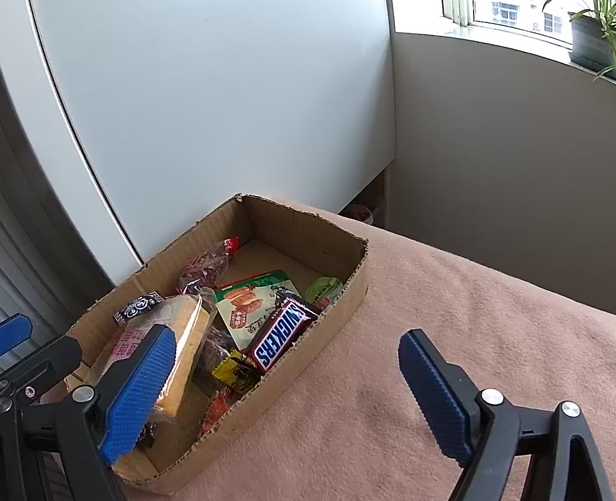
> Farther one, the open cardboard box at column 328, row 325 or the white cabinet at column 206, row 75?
the white cabinet
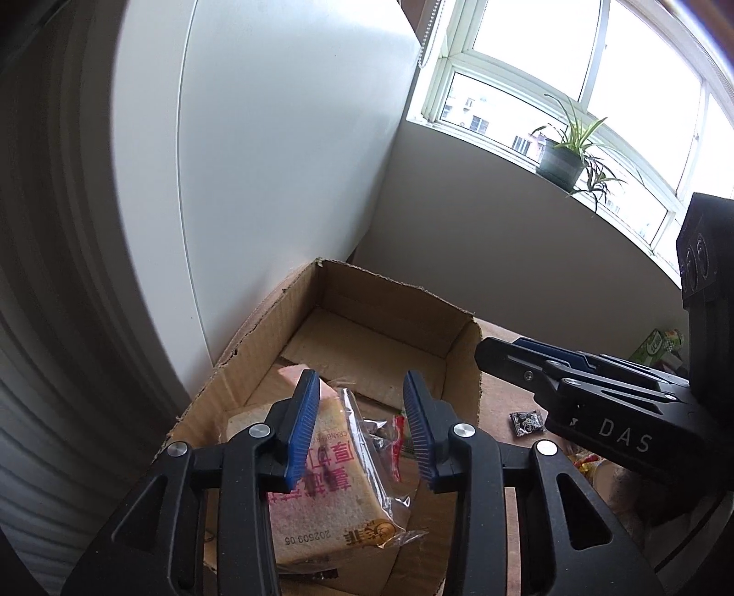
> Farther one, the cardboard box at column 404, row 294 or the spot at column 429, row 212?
the spot at column 429, row 212
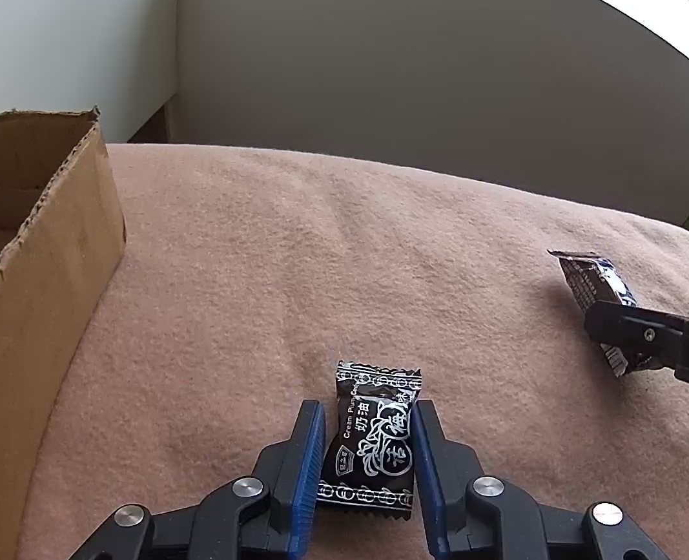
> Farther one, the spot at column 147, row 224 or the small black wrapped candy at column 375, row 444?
the spot at column 147, row 224
